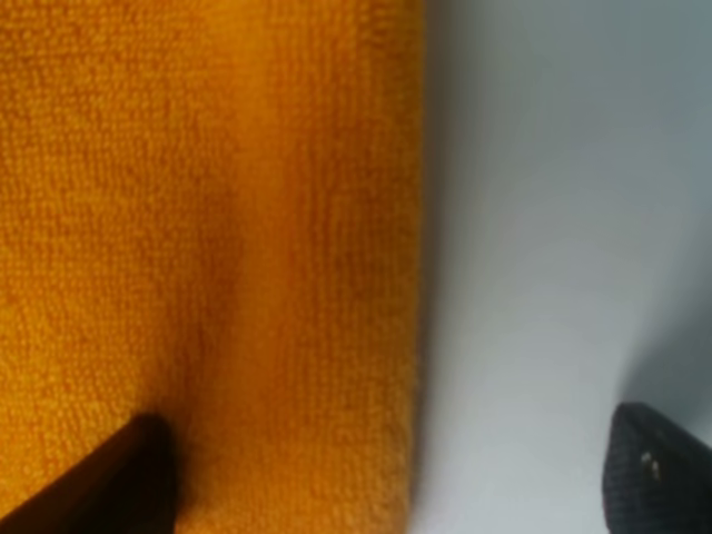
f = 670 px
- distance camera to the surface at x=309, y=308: 10.1 cm
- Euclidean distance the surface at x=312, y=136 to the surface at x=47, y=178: 4.1 cm
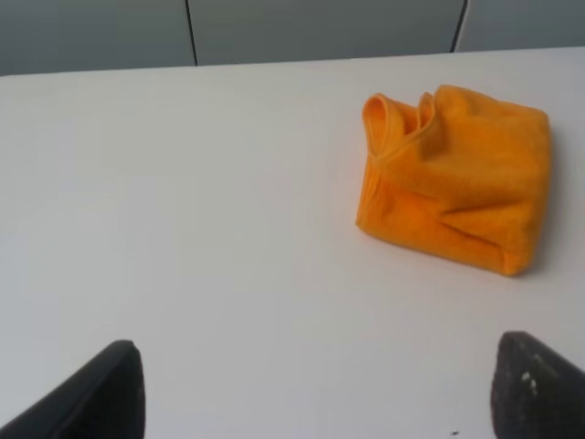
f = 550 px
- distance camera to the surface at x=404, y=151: 46.6 cm
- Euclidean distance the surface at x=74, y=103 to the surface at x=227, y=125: 17.6 cm
